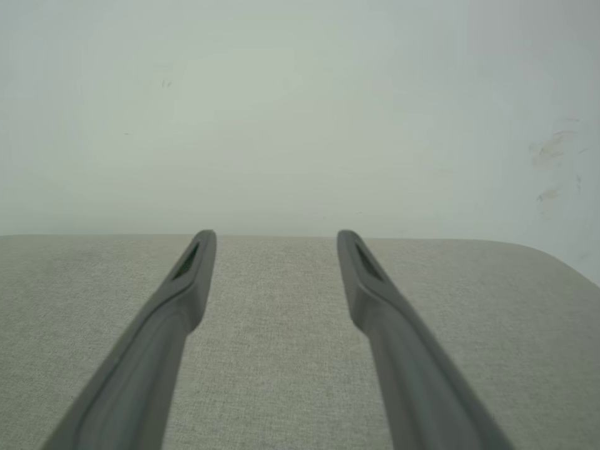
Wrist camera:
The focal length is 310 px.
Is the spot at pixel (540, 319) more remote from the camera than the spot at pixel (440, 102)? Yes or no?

No.

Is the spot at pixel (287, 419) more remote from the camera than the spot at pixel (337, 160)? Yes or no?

No.

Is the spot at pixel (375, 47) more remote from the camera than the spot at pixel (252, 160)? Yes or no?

No.

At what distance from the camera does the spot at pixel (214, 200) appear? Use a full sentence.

The distance between the lens and the spot at pixel (214, 200) is 26.3 inches.

